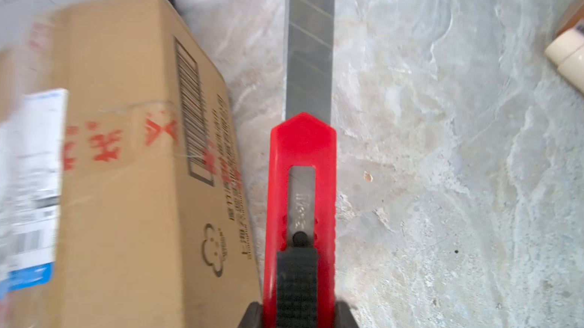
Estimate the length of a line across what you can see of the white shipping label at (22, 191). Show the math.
Actual size: about 13.1 cm
Edges: (4, 293), (41, 92)
Apparent size = sqrt((41 - 4)^2 + (293 - 92)^2) = 204 px
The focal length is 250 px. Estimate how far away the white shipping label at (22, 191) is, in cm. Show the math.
Distance from the camera = focal length * actual size / apparent size = 250 * 13.1 / 204 = 16.1 cm
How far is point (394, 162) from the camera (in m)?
0.264
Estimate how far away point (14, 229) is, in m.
0.163
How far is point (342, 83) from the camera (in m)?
0.303
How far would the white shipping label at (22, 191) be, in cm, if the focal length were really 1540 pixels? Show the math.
Distance from the camera = focal length * actual size / apparent size = 1540 * 13.1 / 204 = 98.9 cm
